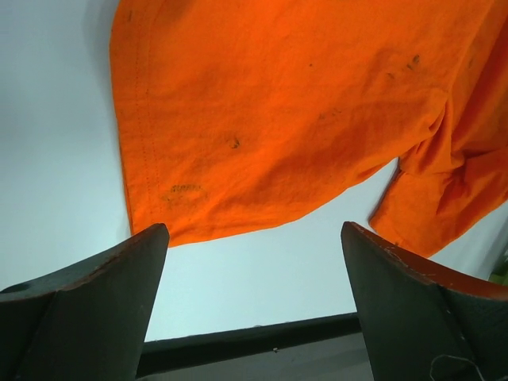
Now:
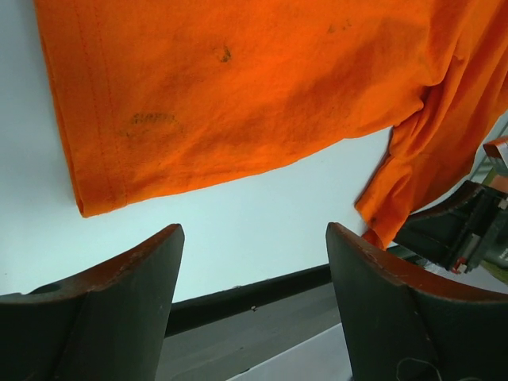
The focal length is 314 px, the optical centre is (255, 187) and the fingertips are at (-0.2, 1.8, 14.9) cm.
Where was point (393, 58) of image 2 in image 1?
[387, 133]
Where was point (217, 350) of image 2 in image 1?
out of view
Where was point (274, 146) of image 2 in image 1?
[280, 206]
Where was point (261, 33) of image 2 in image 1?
[262, 127]
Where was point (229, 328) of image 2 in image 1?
[253, 366]
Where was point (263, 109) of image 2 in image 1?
[270, 178]
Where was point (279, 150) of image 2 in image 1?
[285, 208]
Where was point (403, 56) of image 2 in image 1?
[399, 130]
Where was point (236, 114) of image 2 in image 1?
[247, 182]
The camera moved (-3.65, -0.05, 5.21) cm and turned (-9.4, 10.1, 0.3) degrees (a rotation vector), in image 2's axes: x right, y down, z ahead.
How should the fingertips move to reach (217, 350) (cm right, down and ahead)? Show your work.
In image 1: out of view, so can't triangulate
Estimated depth ≈ 30.9 cm
Right of the camera ≈ -3.7 cm
Down from the camera ≈ 16.3 cm
From the fingertips = (right, down, depth) - fingertips = (-3.7, 16.3, 30.9) - (-0.2, 1.8, 14.9) = (-3.5, 14.5, 16.0) cm
Would the fingertips close on that exact spot? no
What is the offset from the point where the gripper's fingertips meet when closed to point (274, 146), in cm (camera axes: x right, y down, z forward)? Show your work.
In image 1: (280, 206)
Lens distortion: small
With the camera's turn undone = (280, 206) rotated by (9.4, -10.1, -0.3) degrees = (224, 154)
Disparity in x = 224 - 274 = -50 px
Pixels from centre = 224 - 255 = -31 px
Depth = (focal length × move right - pixels from centre × move ahead) / disparity = (314 × (-3.65) - (-31) × 5.21) / (-50) = (-1146.1 - (-161.51)) / (-50) = -984.59 / (-50) = 19.7 cm
Right of the camera = (x - centre x) × depth / focal length = (274 - 255) × 19.7 / 314 = 1.2 cm
Down from the camera = (y - centre y) × depth / focal length = (146 - 187) × 19.7 / 314 = -2.6 cm
From the fingertips = (right, down, depth) - fingertips = (1.2, -2.6, 19.7) - (-0.2, 1.8, 14.9) = (1.4, -4.4, 4.8) cm
Would the fingertips close on that exact spot? no
